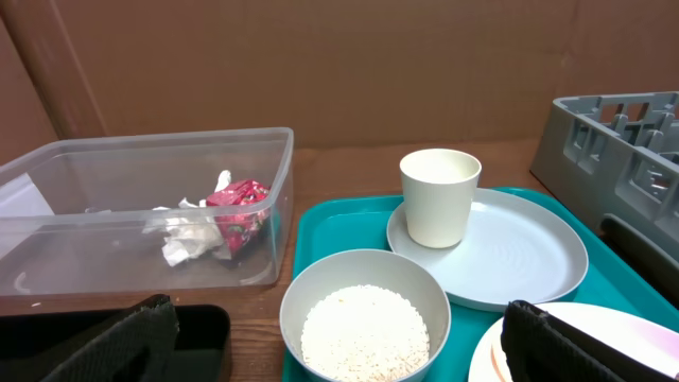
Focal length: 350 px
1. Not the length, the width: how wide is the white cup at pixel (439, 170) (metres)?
About 0.063 m.
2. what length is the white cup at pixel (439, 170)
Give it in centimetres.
About 10.2 cm.
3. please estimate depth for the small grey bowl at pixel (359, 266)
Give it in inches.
About 11.8 in.
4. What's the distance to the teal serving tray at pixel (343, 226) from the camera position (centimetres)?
About 40.7 cm.
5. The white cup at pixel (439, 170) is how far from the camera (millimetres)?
About 362 mm.
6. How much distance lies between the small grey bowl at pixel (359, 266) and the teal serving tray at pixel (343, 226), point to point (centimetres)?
About 11.0 cm.
